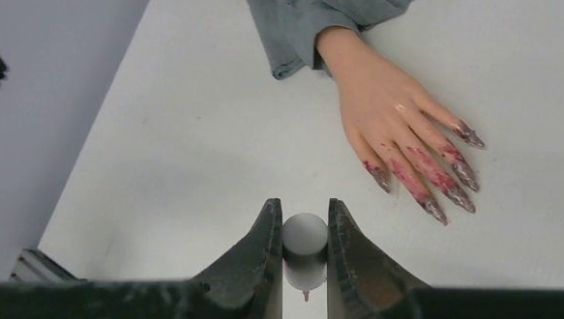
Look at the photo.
Point (8, 257) lies at roughly 754 millimeters from the camera.
Ranking point (163, 163) and point (530, 72) by depth, the farther comes out as point (163, 163).
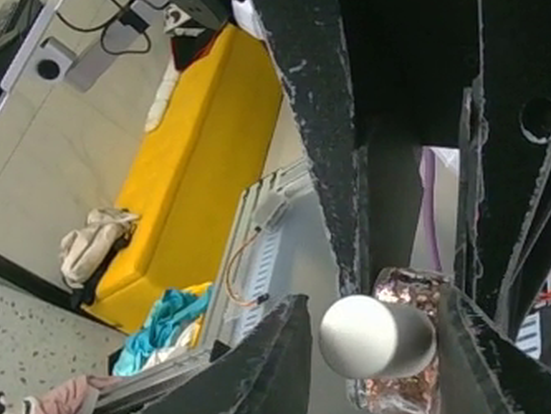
Point (229, 53) lies at roughly 3029 millimeters from the camera.
Ranking point (229, 265) and point (288, 144) by depth, the farther comes out as point (288, 144).
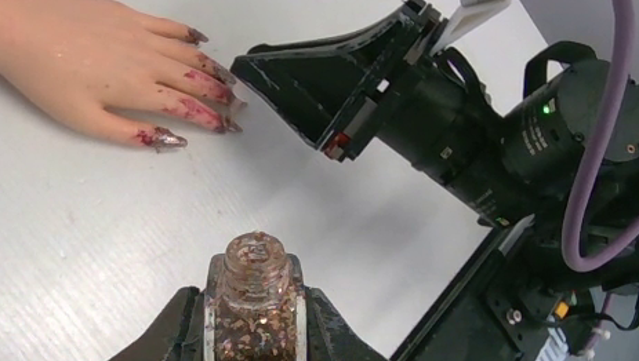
Point (620, 240) lies at roughly 381 millimeters from the camera.
Ranking point (239, 211) and point (115, 232) by depth, the farther comes out as point (239, 211).
